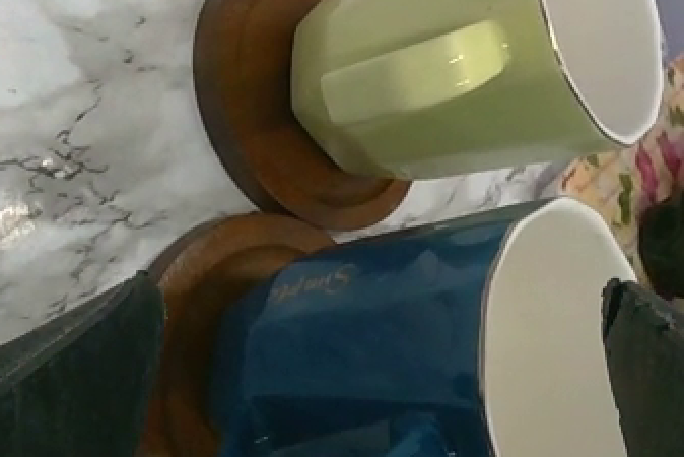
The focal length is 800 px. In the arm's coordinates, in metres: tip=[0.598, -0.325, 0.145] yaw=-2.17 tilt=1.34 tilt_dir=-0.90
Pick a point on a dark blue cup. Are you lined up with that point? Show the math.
Dark blue cup: pixel (411, 380)
Where the gripper would land if lowered vertically: (70, 350)
Gap right in the image ≈ 0.027 m
Gap up in the image ≈ -0.013 m
Image right, in the arm's axes = (cos(yaw), sin(yaw)) = (cos(-2.17), sin(-2.17)) = (-0.564, -0.826)
Image up, in the arm's axes = (-sin(yaw), cos(yaw)) = (0.826, -0.564)
Move = gap right × image right + gap up × image up = 0.027 × (-0.564, -0.826) + (-0.013) × (0.826, -0.564) = (-0.026, -0.015) m
Target = tip + move = (0.598, -0.325) + (-0.026, -0.015) = (0.572, -0.340) m
Distance to move = √((-0.026)² + (-0.015)²) = 0.030 m
Lined up (within 0.02 m)? 0.030 ≥ 0.02, so no
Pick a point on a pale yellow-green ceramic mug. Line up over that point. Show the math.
Pale yellow-green ceramic mug: pixel (496, 45)
Where the gripper would land if lowered vertically: (70, 350)
Gap right in the image ≈ 0.047 m
Gap up in the image ≈ 0.073 m
Image right, in the arm's axes = (cos(yaw), sin(yaw)) = (cos(-2.17), sin(-2.17)) = (-0.564, -0.826)
Image up, in the arm's axes = (-sin(yaw), cos(yaw)) = (0.826, -0.564)
Move = gap right × image right + gap up × image up = 0.047 × (-0.564, -0.826) + 0.073 × (0.826, -0.564) = (0.034, -0.080) m
Target = tip + move = (0.598, -0.325) + (0.034, -0.080) = (0.632, -0.405) m
Distance to move = √(0.034² + (-0.080)²) = 0.087 m
Already lined up (within 0.02 m)? 0.087 ≥ 0.02, so no
